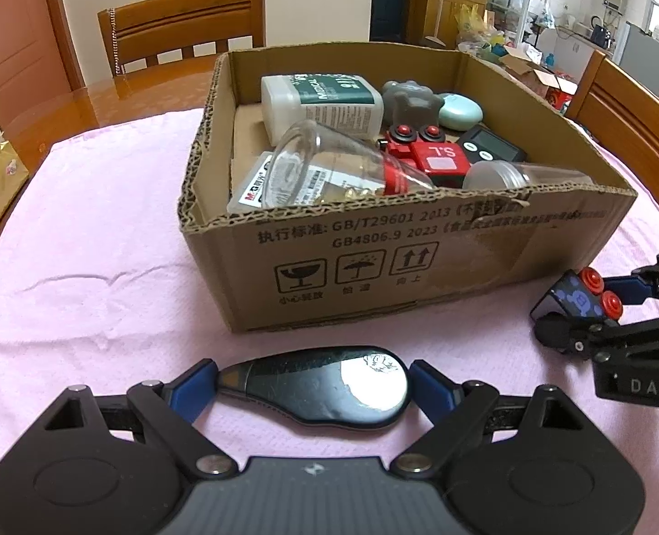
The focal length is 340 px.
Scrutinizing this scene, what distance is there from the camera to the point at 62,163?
265mm

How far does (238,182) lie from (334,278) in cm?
11.0

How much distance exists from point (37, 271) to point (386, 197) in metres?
0.241

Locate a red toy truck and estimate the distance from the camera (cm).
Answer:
[432,156], 19.1 cm

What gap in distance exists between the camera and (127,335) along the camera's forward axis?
0.157 meters

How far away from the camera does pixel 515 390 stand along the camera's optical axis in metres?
0.148

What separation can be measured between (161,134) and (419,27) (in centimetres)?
378.6

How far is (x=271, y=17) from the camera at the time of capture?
1512mm

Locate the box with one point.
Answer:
[454, 251]

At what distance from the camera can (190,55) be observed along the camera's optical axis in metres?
0.635

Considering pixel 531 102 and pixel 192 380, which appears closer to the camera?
pixel 192 380

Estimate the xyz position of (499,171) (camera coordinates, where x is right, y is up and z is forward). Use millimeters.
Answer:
(88, 50, 155)

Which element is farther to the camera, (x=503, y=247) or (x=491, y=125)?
(x=491, y=125)

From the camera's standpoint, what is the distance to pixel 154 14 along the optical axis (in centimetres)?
52.5

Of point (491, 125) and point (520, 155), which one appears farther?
point (491, 125)

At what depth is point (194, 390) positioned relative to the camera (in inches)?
4.58

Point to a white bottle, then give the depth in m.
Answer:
(322, 101), 0.212 m

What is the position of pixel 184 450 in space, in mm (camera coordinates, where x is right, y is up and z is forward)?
(-31, -39, 60)

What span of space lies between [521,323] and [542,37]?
478.3cm

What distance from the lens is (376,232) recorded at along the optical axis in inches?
4.78
